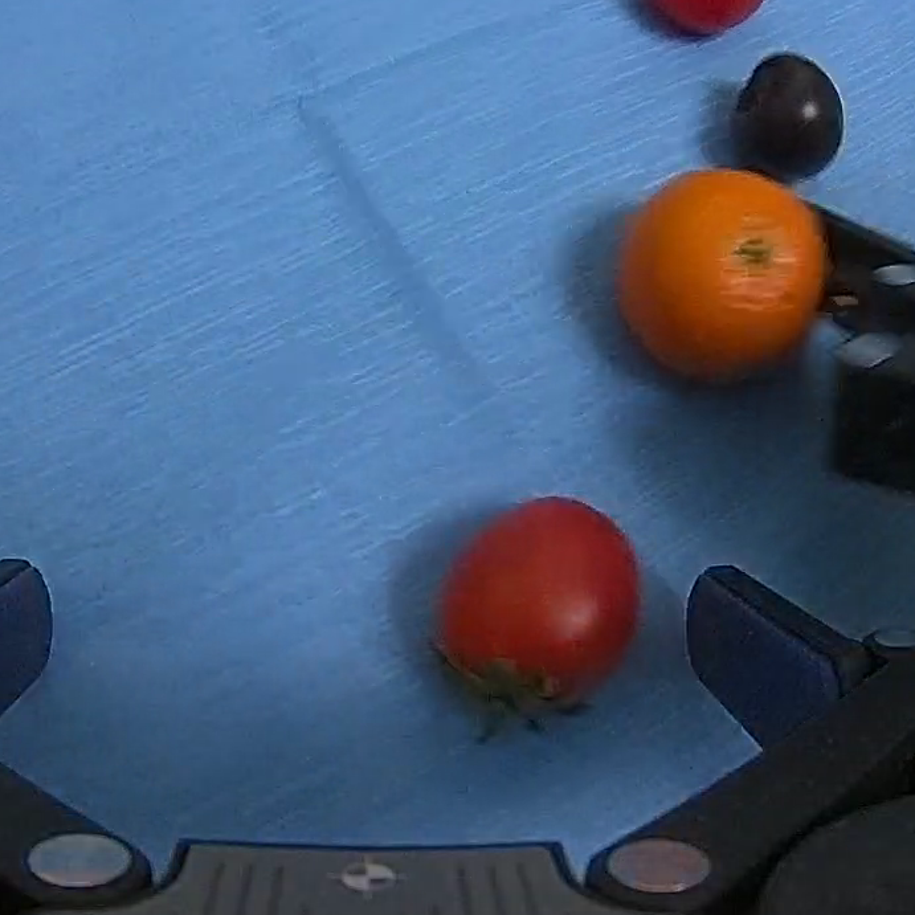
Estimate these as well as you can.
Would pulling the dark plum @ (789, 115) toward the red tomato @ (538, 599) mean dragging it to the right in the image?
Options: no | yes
no
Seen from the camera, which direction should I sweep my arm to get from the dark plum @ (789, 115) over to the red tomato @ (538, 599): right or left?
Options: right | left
left
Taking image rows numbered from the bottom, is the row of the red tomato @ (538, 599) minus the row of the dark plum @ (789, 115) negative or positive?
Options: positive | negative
negative
